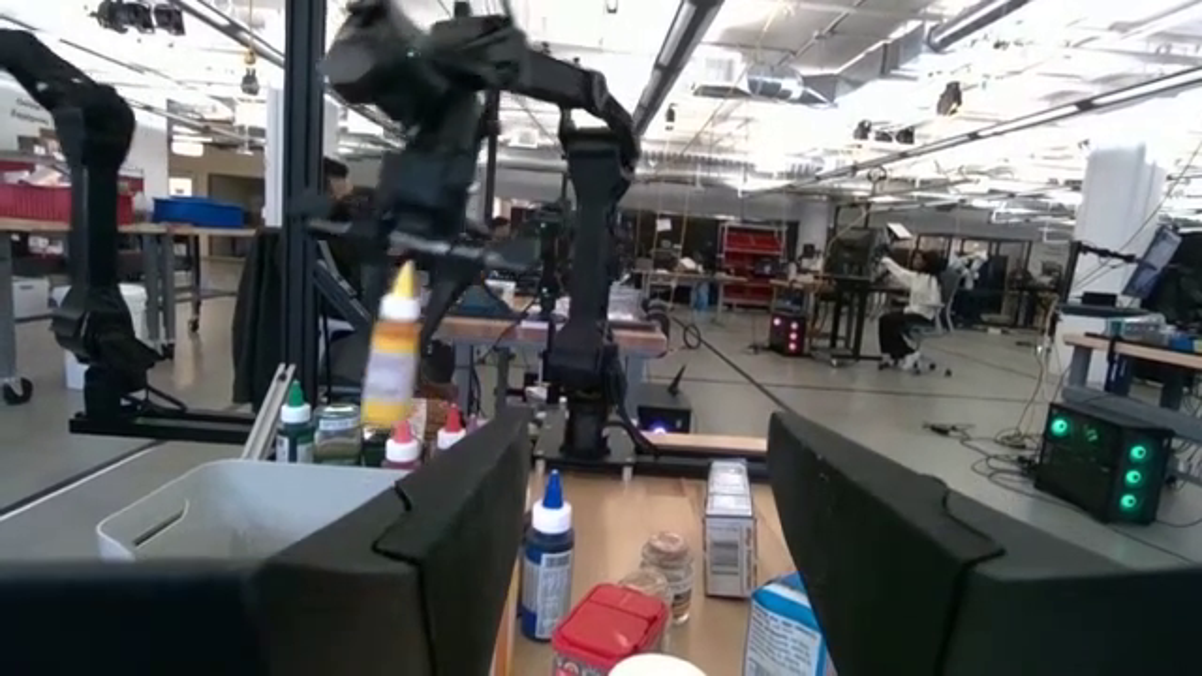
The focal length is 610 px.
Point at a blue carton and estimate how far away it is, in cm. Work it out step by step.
Location: (201, 213)
Edge pixels: (155, 209), (243, 214)
Size in pixels = sqrt((243 - 155)**2 + (214 - 209)**2) = 88 px
Physical size ~ 61.8 cm
Distance from the camera = focal length * physical size / size in pixels = 610 * 61.8 / 88 = 428.4 cm
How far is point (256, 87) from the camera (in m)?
4.686
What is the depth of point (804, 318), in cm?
540.6
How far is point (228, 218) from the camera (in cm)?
434.2
